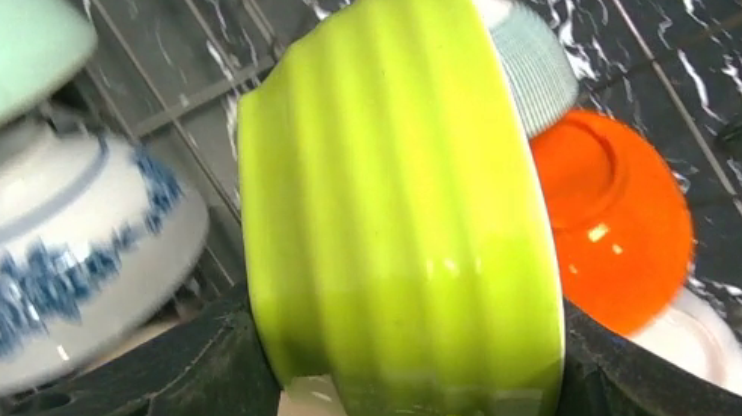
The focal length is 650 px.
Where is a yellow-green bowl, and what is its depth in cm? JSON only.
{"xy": [403, 281], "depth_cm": 9.8}
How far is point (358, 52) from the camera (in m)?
0.116
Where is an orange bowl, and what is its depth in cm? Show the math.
Pixel: (608, 181)
Edges: (595, 113), (643, 326)
Size in pixels = sqrt((643 - 595)^2 + (326 - 113)^2) = 218 px
Physical size ≈ 9.1 cm
Depth = focal length * physical size / size in pixels = 650 * 9.1 / 218 = 27.1 cm
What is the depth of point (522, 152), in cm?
10.0
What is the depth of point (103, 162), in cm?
23.6
